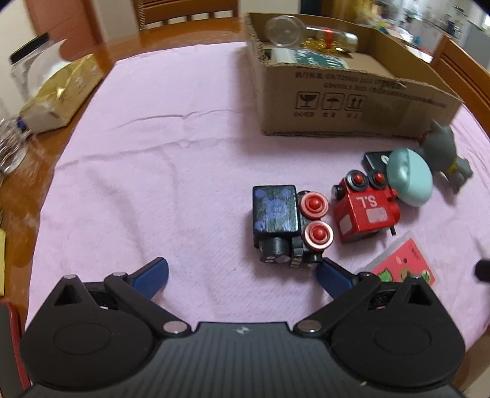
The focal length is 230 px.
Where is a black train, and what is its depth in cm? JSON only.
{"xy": [290, 232], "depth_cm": 13.4}
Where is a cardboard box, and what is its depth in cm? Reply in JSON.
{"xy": [388, 93], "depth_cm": 16.1}
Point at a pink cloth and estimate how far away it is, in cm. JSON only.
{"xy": [162, 162], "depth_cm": 19.7}
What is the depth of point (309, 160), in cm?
19.7
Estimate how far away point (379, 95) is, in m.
0.17
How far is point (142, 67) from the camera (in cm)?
30.5
